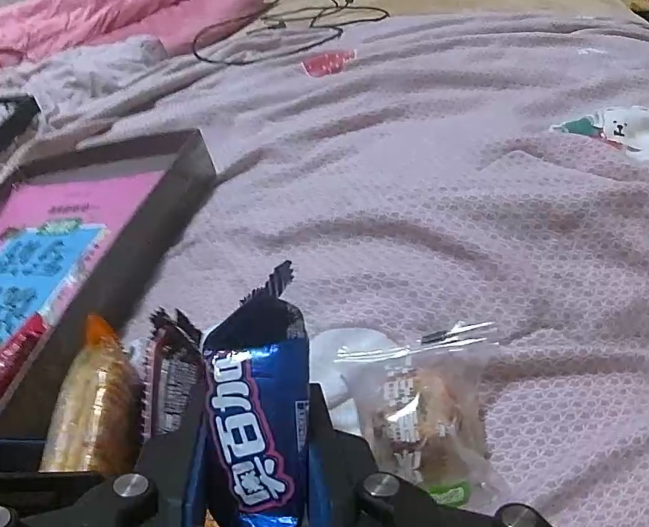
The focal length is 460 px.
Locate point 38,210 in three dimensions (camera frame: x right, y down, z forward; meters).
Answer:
(-0.245, -0.049, 0.336)

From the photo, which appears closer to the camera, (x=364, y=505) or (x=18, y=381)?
(x=364, y=505)

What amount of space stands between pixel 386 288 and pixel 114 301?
0.139 metres

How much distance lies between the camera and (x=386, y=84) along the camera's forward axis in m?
0.346

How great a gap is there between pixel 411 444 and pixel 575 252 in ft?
0.365

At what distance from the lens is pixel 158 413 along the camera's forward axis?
14.6cm

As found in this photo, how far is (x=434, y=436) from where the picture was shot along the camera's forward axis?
11.9cm

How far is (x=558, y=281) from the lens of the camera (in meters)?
0.167

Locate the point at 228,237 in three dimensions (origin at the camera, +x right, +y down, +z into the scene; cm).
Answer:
(-5.2, -1.5, 24.6)

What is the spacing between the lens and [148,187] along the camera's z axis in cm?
31.2

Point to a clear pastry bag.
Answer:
(419, 414)

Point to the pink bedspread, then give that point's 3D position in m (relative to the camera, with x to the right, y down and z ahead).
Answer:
(560, 243), at (0.100, -0.009, 0.174)

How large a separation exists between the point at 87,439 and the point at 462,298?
145 mm

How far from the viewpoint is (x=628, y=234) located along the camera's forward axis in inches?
6.52

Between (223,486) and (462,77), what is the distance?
34.6 centimetres

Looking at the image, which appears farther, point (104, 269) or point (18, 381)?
point (104, 269)

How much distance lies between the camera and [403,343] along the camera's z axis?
16.4 centimetres

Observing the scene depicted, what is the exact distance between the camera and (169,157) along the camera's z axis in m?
0.322

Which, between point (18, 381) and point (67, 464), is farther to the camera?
point (18, 381)
